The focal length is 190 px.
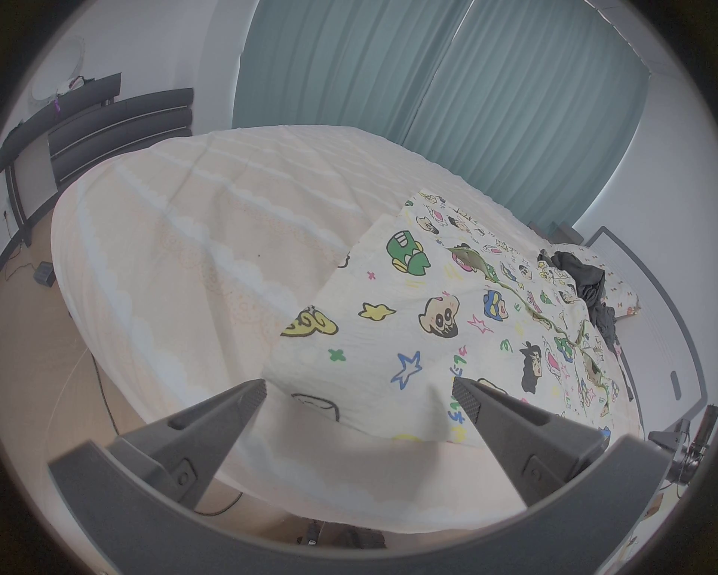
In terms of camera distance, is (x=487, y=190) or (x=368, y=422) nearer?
(x=368, y=422)

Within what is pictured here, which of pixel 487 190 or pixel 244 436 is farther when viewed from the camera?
pixel 487 190

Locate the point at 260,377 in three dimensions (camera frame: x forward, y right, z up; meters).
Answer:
(0.085, -0.048, -0.045)

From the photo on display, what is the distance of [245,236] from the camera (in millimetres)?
140

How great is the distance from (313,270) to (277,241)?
42mm

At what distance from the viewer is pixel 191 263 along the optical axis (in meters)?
0.11

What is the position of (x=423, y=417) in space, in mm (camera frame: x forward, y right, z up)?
(96, 38, -75)

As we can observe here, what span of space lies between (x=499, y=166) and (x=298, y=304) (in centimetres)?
176.9

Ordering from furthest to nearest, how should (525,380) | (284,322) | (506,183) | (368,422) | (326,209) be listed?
1. (506,183)
2. (326,209)
3. (525,380)
4. (284,322)
5. (368,422)

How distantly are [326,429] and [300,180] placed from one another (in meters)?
0.28

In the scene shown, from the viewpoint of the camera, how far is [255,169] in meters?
0.23

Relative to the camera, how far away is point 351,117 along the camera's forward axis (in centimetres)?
119.9

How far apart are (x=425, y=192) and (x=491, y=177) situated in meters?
1.36

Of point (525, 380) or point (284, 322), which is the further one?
point (525, 380)

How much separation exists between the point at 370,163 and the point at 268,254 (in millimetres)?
429

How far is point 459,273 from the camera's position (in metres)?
0.19

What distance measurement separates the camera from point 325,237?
0.17 m

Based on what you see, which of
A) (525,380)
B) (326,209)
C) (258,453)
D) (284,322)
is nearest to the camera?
(258,453)

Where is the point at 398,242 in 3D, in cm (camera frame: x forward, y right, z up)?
(18.0, 3.9, 4.3)

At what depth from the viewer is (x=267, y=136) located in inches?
14.96

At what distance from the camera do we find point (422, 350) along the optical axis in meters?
0.12

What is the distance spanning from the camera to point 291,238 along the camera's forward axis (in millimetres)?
155

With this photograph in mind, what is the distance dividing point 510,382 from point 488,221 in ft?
1.81
